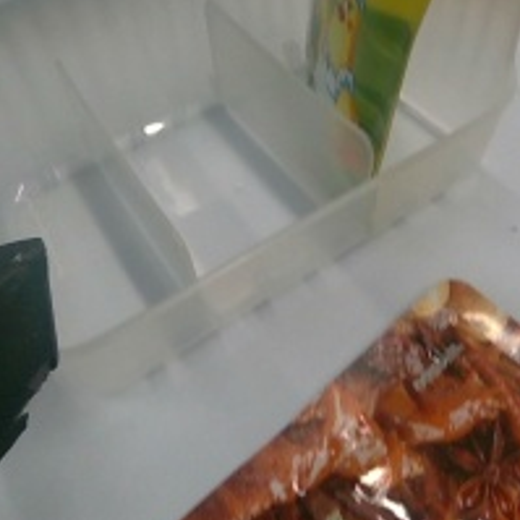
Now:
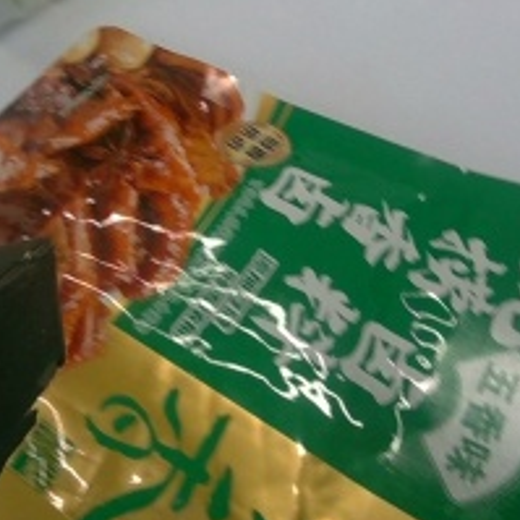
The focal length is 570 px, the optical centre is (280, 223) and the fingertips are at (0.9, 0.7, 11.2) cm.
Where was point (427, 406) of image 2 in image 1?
out of view
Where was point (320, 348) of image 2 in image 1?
out of view
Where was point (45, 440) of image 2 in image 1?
out of view
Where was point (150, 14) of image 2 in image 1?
[491, 263]
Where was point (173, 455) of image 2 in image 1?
out of view
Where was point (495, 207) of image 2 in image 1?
out of view
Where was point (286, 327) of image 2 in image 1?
out of view
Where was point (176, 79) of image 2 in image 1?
out of view
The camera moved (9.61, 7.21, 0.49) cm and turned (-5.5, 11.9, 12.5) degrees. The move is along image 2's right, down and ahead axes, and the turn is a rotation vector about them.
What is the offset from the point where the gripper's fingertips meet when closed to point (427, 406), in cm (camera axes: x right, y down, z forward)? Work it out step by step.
Match in image 1: out of view, so can't triangulate
Estimated depth ≈ 14.7 cm
Right of the camera = (x - centre x) · depth / focal length = (427 - 280) · 14.7 / 570 = 3.8 cm
Down from the camera = (y - centre y) · depth / focal length = (406 - 223) · 14.7 / 570 = 4.7 cm
From the fingertips = (right, down, depth) - fingertips = (3.8, 4.7, 14.7) - (0.9, 0.7, 11.2) = (2.9, 4.0, 3.5) cm
Is that point where the fingertips would close? no
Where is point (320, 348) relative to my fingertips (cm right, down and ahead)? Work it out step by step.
Match in image 1: out of view, so can't triangulate
Estimated depth ≈ 15.6 cm
Right of the camera = (x - centre x) · depth / focal length = (320 - 280) · 15.6 / 570 = 1.1 cm
Down from the camera = (y - centre y) · depth / focal length = (348 - 223) · 15.6 / 570 = 3.4 cm
From the fingertips = (right, down, depth) - fingertips = (1.1, 3.4, 15.6) - (0.9, 0.7, 11.2) = (0.2, 2.7, 4.4) cm
Is that point where the fingertips would close? no
